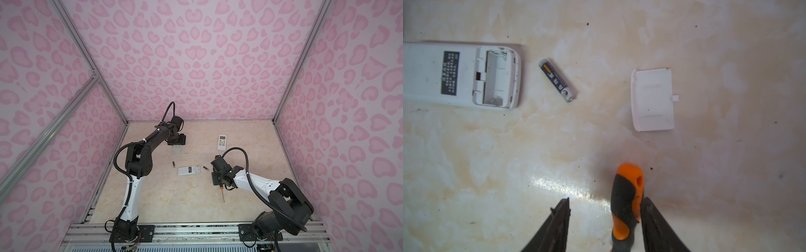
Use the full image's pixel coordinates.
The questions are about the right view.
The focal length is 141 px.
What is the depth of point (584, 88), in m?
0.13
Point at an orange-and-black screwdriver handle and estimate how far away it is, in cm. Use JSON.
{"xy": [627, 201], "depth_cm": 10.0}
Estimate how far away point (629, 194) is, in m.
0.10
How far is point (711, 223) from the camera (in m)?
0.12
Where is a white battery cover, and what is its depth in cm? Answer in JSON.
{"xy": [653, 99], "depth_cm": 12.0}
